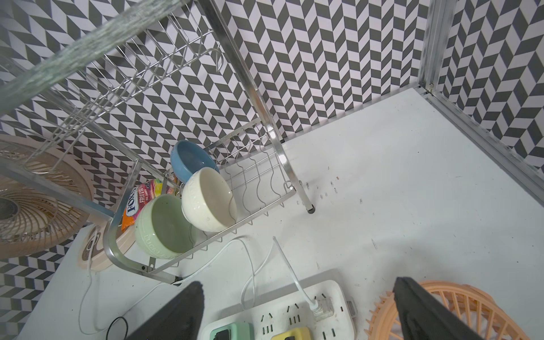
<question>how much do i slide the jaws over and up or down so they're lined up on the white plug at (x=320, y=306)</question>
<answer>Right by 0.05 metres / down by 0.18 metres</answer>
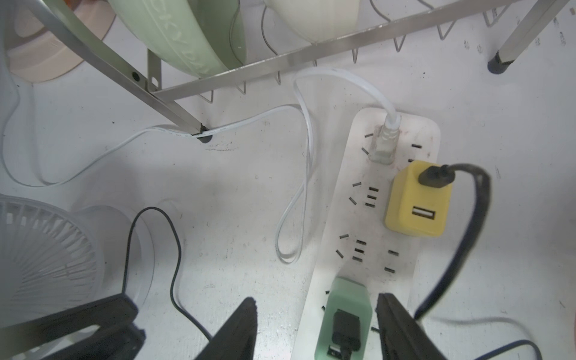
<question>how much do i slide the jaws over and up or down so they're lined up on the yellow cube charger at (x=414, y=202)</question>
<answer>Right by 0.07 metres / up by 0.02 metres</answer>
